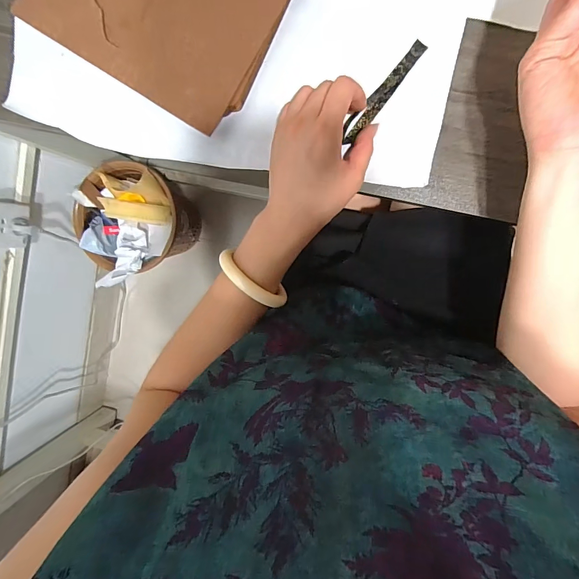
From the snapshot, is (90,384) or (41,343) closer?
(41,343)

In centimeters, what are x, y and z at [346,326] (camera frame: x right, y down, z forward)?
(6.1, 4.0, 38.5)

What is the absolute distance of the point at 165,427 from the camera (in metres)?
0.229

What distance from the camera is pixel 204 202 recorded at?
1084 millimetres

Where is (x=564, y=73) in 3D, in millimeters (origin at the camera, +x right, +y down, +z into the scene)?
(189, -148, 246)

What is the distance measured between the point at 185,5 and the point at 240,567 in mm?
444

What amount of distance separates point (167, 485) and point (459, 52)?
41.6cm

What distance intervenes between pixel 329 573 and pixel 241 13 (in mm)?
428

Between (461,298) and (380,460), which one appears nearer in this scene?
(380,460)

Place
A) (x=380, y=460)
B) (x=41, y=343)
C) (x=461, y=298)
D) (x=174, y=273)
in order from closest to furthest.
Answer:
(x=380, y=460), (x=461, y=298), (x=41, y=343), (x=174, y=273)

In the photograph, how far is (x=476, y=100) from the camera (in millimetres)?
331

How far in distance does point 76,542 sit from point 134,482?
35 millimetres

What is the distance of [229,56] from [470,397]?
0.361 meters

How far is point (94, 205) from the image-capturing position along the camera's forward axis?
2.831ft

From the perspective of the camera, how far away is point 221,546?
0.174 m

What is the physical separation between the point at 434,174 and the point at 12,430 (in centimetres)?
103.5

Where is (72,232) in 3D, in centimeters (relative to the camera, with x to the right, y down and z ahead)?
(-54.1, -14.2, 89.3)

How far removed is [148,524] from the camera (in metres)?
0.186

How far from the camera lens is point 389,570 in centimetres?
15.9

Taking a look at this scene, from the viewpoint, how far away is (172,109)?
1.159 feet

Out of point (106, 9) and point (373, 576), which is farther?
point (106, 9)

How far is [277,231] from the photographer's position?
32.1 cm

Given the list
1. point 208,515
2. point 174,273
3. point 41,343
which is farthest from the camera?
point 174,273
